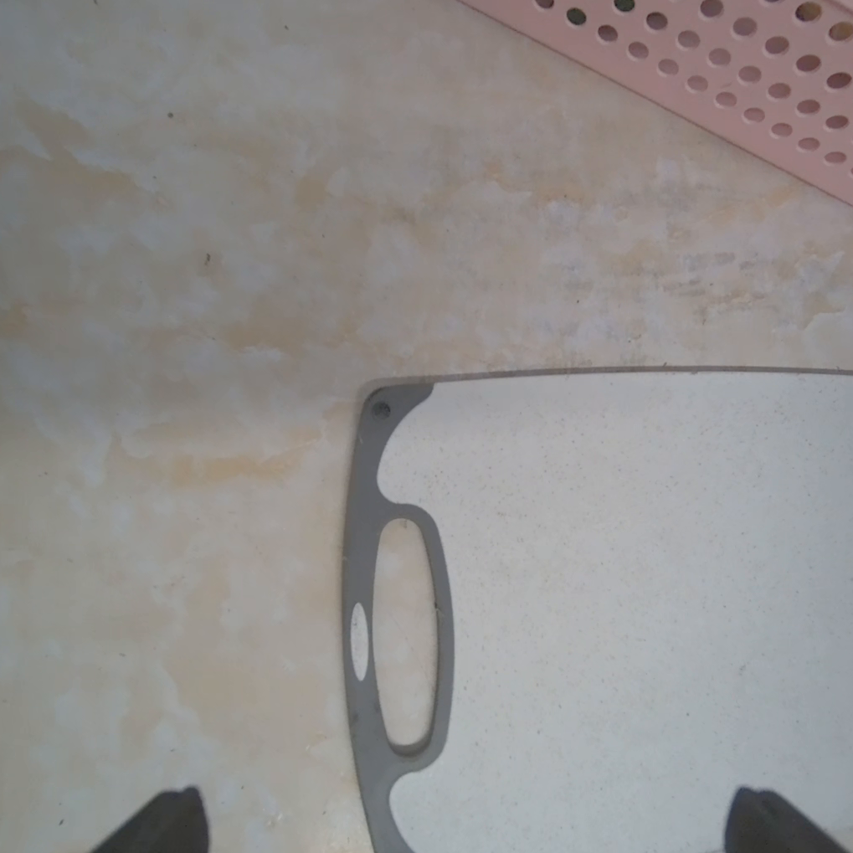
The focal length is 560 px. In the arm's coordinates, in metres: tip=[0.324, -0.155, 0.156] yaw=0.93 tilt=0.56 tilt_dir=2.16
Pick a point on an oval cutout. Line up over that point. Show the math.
Oval cutout: pixel (405, 599)
Spot straight below the gripper: (370, 624)
Gap right in the image ≈ 0.014 m
Gap up in the image ≈ 0.009 m
Image right, in the arm's axes = (cos(yaw), sin(yaw)) = (cos(0.93), sin(0.93)) = (0.598, 0.802)
Image up, in the arm's axes = (-sin(yaw), cos(yaw)) = (-0.802, 0.598)
Move = gap right * image right + gap up * image up = 0.014 * (0.598, 0.802) + 0.009 * (-0.802, 0.598) = (0.001, 0.017) m
Target = tip + move = (0.324, -0.155) + (0.001, 0.017) = (0.325, -0.138) m
Distance to move = sqrt(0.001^2 + 0.017^2) = 0.017 m
Lined up before moving (within 0.02 m)? 0.017 < 0.02, so yes
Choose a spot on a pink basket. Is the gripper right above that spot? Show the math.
Pink basket: pixel (751, 42)
Spot straight below the gripper: (370, 624)
Gap right in the image ≈ 0.138 m
Gap up in the image ≈ 0.210 m
Image right, in the arm's axes = (cos(yaw), sin(yaw)) = (cos(0.93), sin(0.93)) = (0.598, 0.802)
Image up, in the arm's axes = (-sin(yaw), cos(yaw)) = (-0.802, 0.598)
Move = gap right * image right + gap up * image up = 0.138 * (0.598, 0.802) + 0.210 * (-0.802, 0.598) = (-0.086, 0.236) m
Target = tip + move = (0.324, -0.155) + (-0.086, 0.236) = (0.238, 0.081) m
Distance to move = sqrt((-0.086)^2 + 0.236^2) = 0.251 m
Lined up (within 0.02 m)? 0.251 >= 0.02, so no
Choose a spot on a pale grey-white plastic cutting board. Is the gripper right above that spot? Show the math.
Pale grey-white plastic cutting board: pixel (723, 554)
Spot straight below the gripper: (370, 624)
Gap right in the image ≈ 0.163 m
Gap up in the image ≈ 0.024 m
Image right, in the arm's axes = (cos(yaw), sin(yaw)) = (cos(0.93), sin(0.93)) = (0.598, 0.802)
Image up, in the arm's axes = (-sin(yaw), cos(yaw)) = (-0.802, 0.598)
Move = gap right * image right + gap up * image up = 0.163 * (0.598, 0.802) + 0.024 * (-0.802, 0.598) = (0.078, 0.145) m
Target = tip + move = (0.324, -0.155) + (0.078, 0.145) = (0.402, -0.010) m
Distance to move = sqrt(0.078^2 + 0.145^2) = 0.165 m
Lined up (within 0.02 m)? 0.165 >= 0.02, so no
